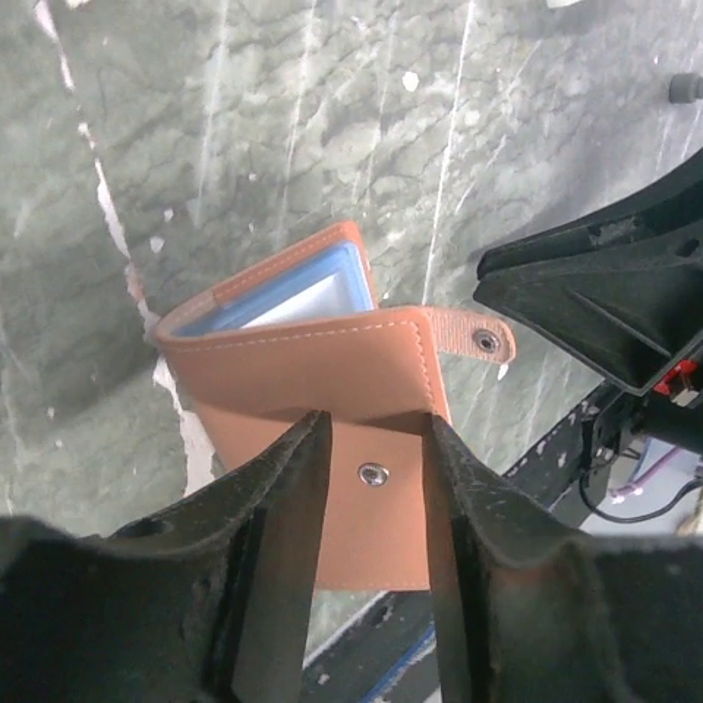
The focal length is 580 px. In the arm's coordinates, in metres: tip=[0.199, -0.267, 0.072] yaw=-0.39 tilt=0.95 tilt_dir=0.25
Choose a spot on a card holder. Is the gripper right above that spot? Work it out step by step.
Card holder: pixel (365, 366)
Spot straight below the gripper: (395, 424)
Offset right in the picture ≈ -0.006 m
Offset up in the picture ≈ 0.017 m
Picture right, in the arm's axes = (cos(yaw), sin(yaw)) = (cos(-0.39), sin(-0.39)) = (0.925, -0.380)
Picture up, in the arm's axes = (-sin(yaw), cos(yaw)) = (0.380, 0.925)
Move = offset right * picture right + offset up * picture up = -0.006 * (0.925, -0.380) + 0.017 * (0.380, 0.925) = (0.001, 0.018) m
Target = tip + move = (0.199, -0.267) + (0.001, 0.018) = (0.200, -0.249) m
Distance to move = sqrt(0.001^2 + 0.018^2) = 0.018 m
Lined up (within 0.02 m)? 0.018 < 0.02, so yes
